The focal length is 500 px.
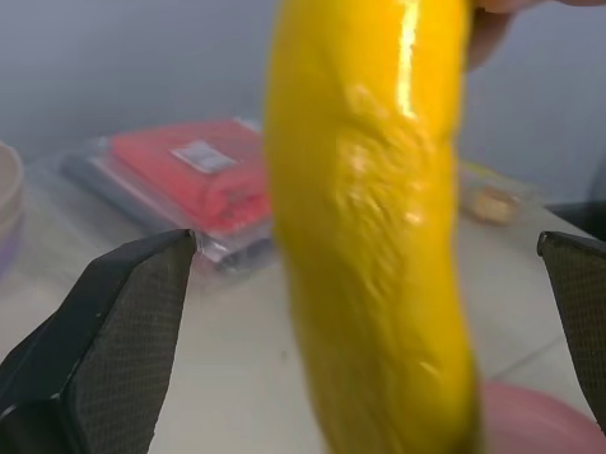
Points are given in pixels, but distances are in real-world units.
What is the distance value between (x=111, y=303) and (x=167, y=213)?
38.0cm

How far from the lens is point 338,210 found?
0.254ft

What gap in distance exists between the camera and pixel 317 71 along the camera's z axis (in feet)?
0.256

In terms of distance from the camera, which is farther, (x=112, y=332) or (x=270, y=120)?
(x=270, y=120)

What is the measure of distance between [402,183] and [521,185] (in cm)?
63.1

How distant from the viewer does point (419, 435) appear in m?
0.076

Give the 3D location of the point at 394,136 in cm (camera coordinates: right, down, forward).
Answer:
(1.4, -1.4, 7.5)

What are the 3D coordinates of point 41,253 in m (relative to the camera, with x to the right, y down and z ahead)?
(-0.209, 0.021, 0.409)

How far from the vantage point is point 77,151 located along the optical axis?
0.487 meters

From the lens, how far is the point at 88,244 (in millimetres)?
427

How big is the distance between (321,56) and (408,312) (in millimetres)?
42

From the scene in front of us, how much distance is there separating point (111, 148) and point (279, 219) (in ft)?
1.381

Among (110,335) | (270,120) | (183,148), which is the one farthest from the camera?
(183,148)

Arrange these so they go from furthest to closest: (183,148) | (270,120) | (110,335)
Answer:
(183,148), (270,120), (110,335)

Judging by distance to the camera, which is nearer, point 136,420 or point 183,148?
point 136,420

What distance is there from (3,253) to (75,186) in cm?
13.0

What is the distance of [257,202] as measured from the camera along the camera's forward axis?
1.459 feet

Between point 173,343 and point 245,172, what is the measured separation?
38.5 cm

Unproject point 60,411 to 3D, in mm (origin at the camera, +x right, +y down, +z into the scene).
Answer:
(-28, 21, 59)

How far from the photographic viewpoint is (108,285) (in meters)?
0.072

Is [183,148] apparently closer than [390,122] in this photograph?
No

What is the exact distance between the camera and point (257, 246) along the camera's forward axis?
46.3 cm

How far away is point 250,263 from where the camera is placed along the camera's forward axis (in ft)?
1.503
